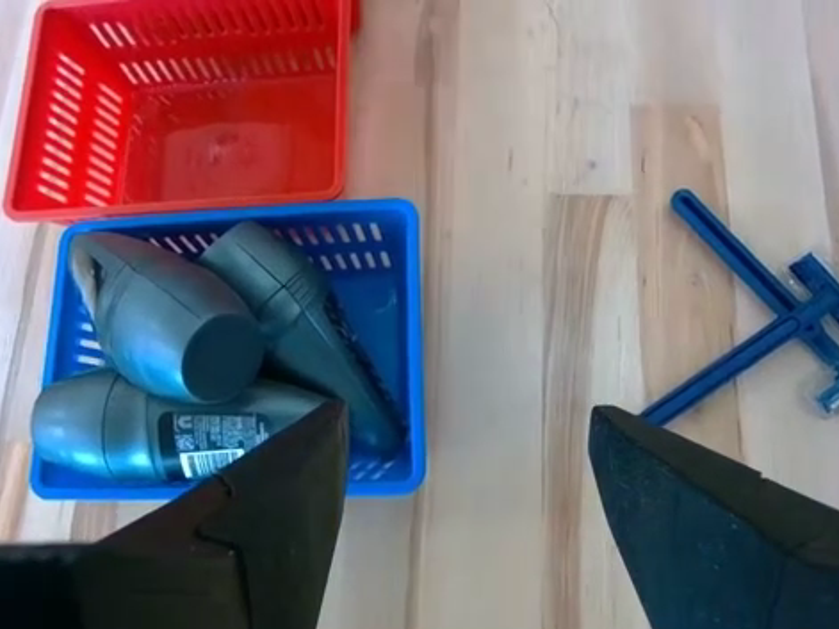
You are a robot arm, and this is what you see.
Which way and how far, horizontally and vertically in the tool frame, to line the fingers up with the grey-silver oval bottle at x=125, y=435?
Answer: Left: 0.12m, then down: 0.05m.
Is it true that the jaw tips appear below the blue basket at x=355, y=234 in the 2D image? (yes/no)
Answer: Yes.
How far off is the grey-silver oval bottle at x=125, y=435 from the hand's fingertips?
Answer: About 0.15m.
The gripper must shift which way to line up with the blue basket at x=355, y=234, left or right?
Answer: Left.
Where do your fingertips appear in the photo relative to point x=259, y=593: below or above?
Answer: Above.
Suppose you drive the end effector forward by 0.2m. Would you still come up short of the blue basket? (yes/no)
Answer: No.
